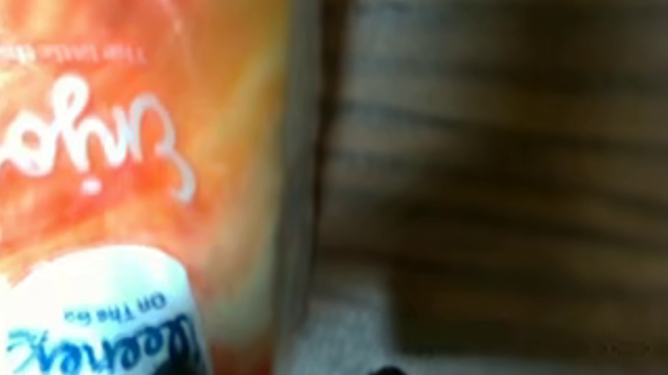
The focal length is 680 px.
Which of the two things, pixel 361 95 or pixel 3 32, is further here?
pixel 361 95

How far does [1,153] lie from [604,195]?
0.253 ft

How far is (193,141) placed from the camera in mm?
77

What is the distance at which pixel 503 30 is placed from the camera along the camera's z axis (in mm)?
89

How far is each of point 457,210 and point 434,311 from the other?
0.054 ft

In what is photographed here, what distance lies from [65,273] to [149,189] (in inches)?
0.60

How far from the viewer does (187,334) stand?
86 mm

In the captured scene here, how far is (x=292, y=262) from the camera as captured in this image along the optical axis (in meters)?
0.097

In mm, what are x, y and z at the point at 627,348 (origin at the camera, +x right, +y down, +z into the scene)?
(42, 23, 100)

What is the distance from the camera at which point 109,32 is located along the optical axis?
7.3cm

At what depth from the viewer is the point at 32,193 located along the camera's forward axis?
7.9cm

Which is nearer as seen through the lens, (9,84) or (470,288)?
(9,84)

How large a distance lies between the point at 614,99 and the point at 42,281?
0.076 meters

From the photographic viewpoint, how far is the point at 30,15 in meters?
0.072

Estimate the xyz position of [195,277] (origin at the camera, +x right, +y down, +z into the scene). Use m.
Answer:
(-0.017, 0.011, 0.083)

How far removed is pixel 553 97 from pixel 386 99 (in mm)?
22

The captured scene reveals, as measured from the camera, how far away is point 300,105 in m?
0.088

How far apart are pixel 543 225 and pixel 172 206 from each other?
5.1 centimetres

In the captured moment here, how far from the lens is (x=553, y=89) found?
90mm

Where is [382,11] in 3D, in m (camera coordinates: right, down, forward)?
(0.006, -0.024, 0.090)
